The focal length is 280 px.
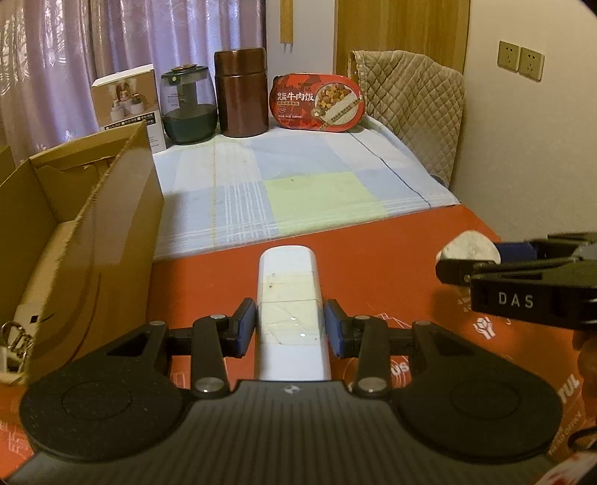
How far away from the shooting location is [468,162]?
81.2 cm

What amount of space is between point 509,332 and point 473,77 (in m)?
0.867

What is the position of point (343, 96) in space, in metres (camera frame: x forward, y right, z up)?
(0.535, 0.110, 0.302)

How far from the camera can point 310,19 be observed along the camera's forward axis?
2.121ft

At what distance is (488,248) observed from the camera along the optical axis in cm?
17.9

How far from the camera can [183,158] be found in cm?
48.9

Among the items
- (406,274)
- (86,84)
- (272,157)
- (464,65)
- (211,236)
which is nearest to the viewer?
(406,274)

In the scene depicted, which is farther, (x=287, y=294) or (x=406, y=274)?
(x=406, y=274)

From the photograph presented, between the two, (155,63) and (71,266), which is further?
(155,63)

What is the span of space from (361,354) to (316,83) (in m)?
0.585

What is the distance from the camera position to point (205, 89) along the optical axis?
1.623 ft

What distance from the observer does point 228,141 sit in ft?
1.772

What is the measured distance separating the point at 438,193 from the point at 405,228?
0.125 meters

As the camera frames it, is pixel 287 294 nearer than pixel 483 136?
Yes

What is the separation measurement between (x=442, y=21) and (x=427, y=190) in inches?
25.83

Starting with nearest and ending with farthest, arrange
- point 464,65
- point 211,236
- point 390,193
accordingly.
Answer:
point 211,236
point 390,193
point 464,65

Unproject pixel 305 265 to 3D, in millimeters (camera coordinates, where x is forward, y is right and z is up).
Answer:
(175, 9, -17)

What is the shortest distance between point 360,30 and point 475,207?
0.693 metres

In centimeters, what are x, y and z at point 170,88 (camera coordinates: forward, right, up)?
(45.5, -23.9, 29.3)

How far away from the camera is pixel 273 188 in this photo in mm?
401

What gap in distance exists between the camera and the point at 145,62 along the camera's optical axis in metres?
1.043

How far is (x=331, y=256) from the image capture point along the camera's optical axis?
0.979 ft

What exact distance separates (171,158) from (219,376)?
515 millimetres
